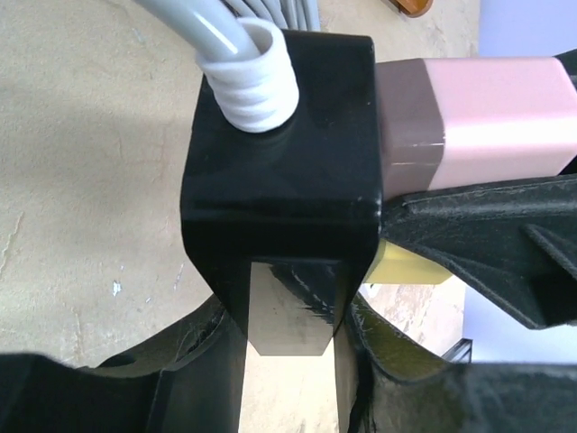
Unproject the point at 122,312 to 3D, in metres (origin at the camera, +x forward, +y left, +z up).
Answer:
(0.239, 0.100, -0.058)

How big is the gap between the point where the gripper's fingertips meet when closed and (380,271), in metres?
0.037

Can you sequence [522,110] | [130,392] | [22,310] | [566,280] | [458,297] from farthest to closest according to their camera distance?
[458,297]
[22,310]
[566,280]
[522,110]
[130,392]

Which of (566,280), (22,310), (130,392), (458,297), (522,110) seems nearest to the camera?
(130,392)

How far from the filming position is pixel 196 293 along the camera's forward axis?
0.914ft

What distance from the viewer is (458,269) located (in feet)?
0.352

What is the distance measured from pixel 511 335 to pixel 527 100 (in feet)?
2.599

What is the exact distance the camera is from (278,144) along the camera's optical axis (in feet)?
0.198

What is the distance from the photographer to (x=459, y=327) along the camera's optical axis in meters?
0.751

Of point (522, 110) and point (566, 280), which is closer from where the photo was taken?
point (522, 110)

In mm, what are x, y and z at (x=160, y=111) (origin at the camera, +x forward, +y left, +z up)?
(249, 81, 66)

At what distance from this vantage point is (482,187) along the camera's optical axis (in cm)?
8.6

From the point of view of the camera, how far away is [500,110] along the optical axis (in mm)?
75

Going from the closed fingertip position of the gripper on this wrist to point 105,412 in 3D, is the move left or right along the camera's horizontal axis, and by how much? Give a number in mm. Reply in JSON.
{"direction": "left", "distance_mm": 24}

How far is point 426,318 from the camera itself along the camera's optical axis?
0.616 meters

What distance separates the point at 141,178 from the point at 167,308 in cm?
8.7

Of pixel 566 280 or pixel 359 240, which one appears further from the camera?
pixel 566 280

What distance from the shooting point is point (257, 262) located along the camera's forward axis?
0.215 feet

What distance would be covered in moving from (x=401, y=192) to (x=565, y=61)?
0.061 metres

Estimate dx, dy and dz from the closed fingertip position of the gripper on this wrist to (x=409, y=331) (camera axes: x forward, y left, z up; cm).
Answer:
(41.5, -17.9, -14.4)

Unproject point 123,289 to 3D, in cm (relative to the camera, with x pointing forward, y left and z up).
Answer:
(23.8, 9.9, -4.4)

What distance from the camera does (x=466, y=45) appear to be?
2.244ft

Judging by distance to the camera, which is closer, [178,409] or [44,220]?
[178,409]

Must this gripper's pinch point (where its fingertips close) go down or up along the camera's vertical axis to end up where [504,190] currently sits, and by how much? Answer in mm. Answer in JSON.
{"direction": "up", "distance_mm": 32}

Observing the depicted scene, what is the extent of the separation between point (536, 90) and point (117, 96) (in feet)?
0.714

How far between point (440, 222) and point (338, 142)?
0.133ft

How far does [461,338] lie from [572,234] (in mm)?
763
